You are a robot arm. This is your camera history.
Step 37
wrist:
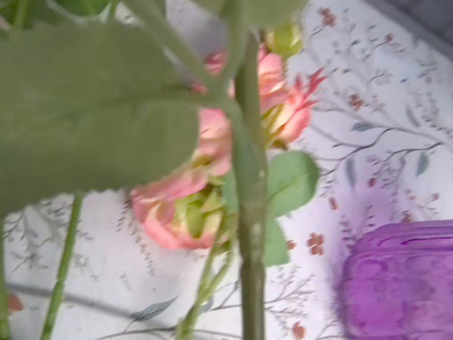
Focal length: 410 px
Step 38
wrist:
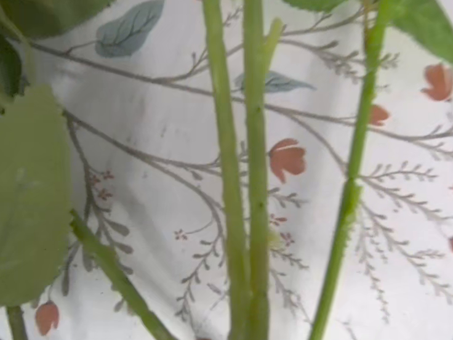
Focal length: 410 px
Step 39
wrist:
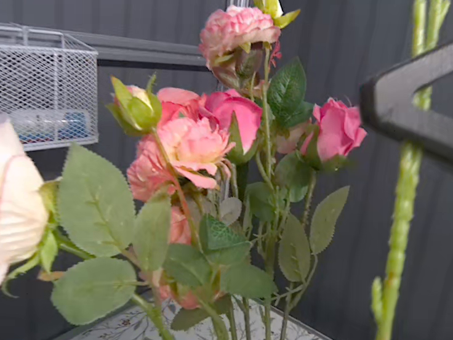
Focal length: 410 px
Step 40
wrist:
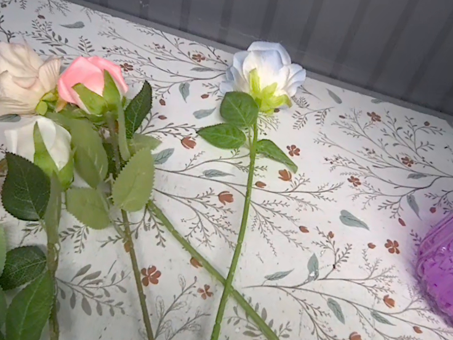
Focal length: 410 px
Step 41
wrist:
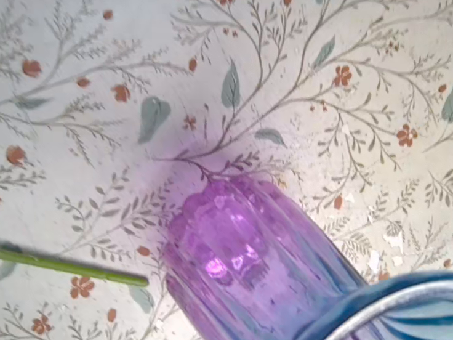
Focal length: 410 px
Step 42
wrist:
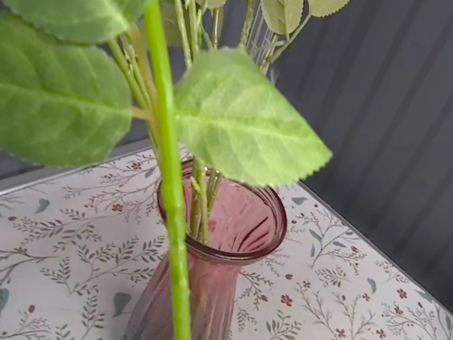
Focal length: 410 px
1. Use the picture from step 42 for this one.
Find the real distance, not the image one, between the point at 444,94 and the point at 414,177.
Roughly 130 mm in a straight line.
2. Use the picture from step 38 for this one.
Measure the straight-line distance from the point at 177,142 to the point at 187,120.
9 mm or so.
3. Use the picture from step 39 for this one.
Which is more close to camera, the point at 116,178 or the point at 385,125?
The point at 385,125.
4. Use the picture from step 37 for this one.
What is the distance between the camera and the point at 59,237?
It's about 224 mm away.
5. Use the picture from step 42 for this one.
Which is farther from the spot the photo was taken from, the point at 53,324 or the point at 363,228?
My answer is the point at 363,228.
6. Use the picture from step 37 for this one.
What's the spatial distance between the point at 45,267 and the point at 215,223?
Approximately 90 mm.
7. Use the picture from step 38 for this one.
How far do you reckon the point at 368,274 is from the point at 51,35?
Best guess: 147 mm.
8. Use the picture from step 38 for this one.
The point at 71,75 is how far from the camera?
The camera is 158 mm from the point at 71,75.
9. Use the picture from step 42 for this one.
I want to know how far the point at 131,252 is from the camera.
Around 525 mm.
